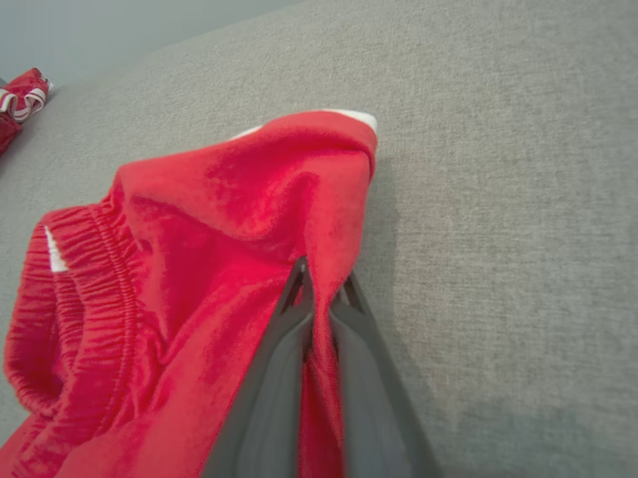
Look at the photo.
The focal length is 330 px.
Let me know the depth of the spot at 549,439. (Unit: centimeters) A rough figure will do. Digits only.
9
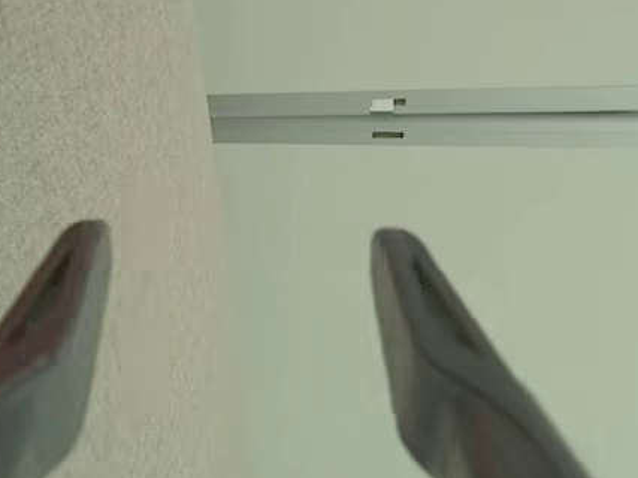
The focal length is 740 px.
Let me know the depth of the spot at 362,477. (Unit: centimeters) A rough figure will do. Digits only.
109
